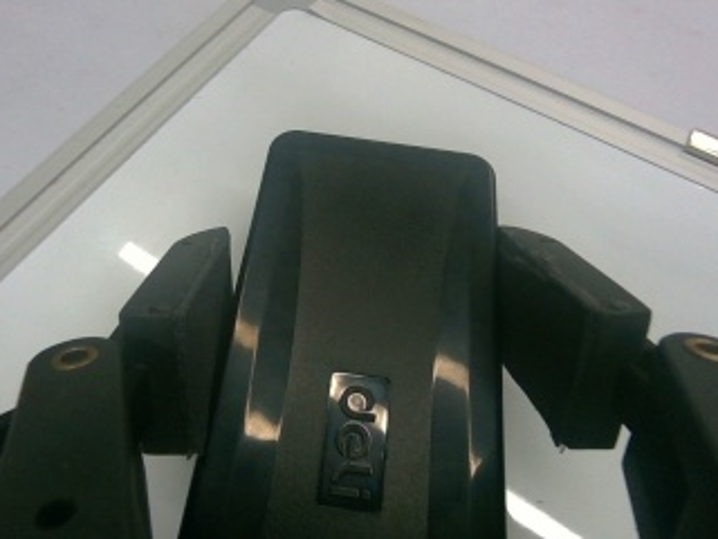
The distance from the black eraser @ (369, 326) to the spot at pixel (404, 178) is 32 mm.
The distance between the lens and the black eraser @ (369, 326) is 80 mm.
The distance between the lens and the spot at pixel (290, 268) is 85 mm.
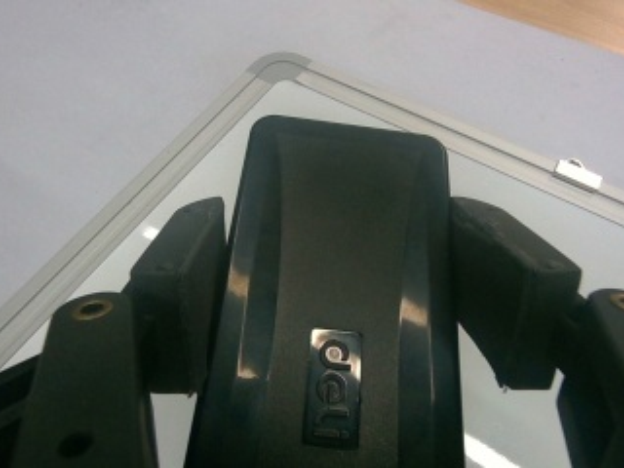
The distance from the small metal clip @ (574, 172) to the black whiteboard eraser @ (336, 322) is 157 mm.
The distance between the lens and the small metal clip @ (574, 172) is 184 mm.
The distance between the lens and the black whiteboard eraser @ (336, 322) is 80 mm.
